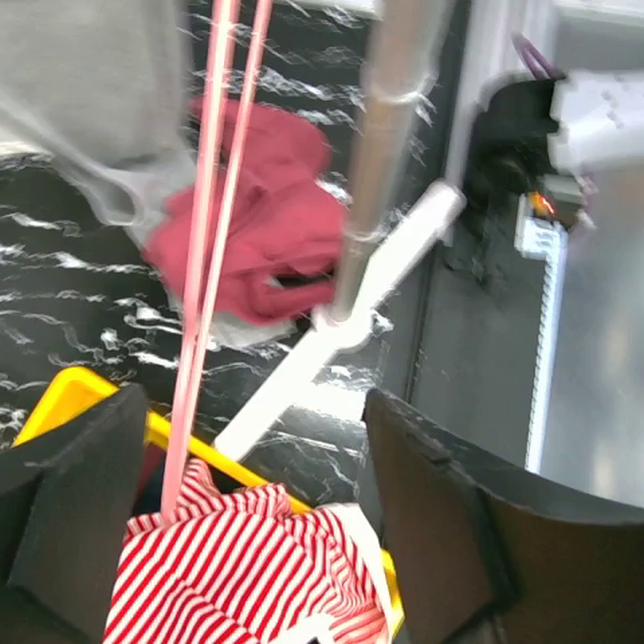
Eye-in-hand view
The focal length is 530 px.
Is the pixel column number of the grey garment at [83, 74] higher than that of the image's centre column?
No.
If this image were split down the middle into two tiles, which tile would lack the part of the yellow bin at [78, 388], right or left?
Right.
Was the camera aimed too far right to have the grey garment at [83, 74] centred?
Yes.
